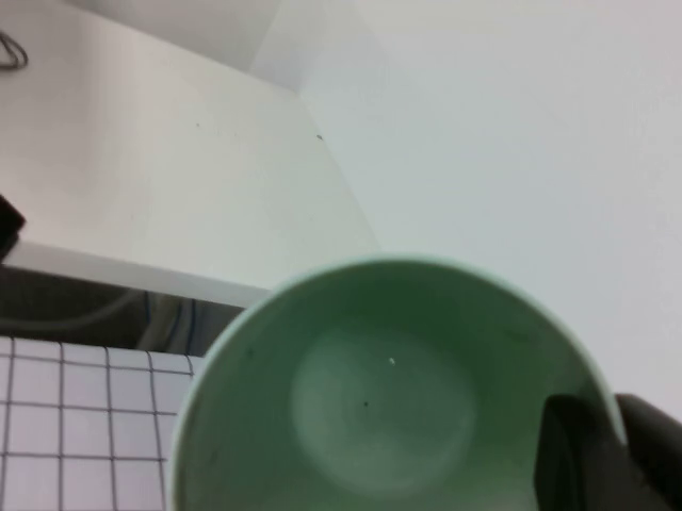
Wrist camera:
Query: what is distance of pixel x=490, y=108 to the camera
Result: 60.5 cm
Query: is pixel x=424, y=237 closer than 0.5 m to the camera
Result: no
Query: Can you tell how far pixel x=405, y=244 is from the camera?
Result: 69.0 cm
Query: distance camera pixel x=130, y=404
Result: 55.2 cm
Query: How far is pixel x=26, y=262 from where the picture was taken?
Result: 54.8 cm
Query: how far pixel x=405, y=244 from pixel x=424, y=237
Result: 3.1 cm
